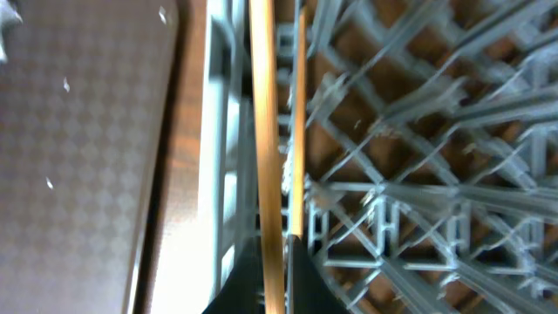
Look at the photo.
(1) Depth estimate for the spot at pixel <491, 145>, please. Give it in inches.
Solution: 7.8in
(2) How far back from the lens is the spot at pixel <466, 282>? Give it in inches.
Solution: 8.1in
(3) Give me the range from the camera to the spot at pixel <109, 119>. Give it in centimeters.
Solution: 22.7cm
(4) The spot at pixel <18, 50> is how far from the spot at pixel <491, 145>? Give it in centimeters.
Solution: 37.4cm
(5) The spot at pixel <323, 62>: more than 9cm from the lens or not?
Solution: yep
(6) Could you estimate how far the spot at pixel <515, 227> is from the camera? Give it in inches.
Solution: 7.7in
